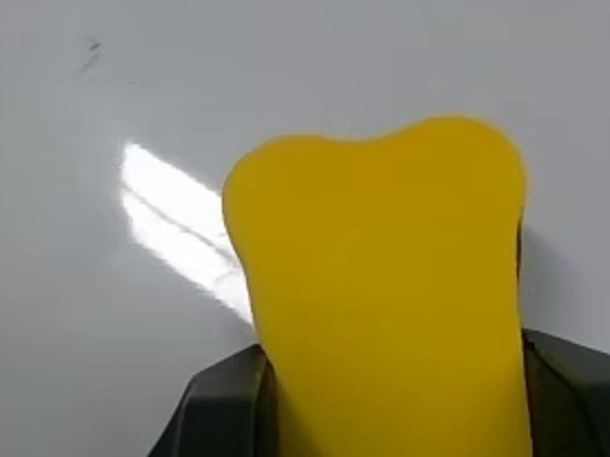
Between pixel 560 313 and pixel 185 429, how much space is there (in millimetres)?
63

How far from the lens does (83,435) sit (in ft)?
0.414

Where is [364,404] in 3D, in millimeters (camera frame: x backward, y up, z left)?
(-90, -18, -6)

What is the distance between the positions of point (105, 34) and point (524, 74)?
2.81 inches

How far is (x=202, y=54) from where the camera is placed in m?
0.149

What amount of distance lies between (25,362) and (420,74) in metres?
0.076

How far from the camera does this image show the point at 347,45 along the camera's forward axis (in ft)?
0.473

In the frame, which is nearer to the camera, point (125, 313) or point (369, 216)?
point (369, 216)

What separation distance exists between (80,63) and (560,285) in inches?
3.48

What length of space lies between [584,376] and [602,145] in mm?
55

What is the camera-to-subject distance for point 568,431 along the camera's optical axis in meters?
0.079

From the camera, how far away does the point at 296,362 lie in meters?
0.093

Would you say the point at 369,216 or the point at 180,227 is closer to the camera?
the point at 369,216

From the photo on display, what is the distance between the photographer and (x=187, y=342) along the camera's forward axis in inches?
5.07

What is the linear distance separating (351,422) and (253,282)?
19 mm

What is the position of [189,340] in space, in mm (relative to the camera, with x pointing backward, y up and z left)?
(-129, -17, 17)

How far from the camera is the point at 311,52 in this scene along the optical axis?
145 millimetres

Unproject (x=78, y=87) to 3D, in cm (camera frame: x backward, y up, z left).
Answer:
(-15.1, 2.4, 3.8)

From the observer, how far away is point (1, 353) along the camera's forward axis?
0.134m

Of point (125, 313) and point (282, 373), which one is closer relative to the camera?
point (282, 373)

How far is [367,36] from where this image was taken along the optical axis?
0.473 feet
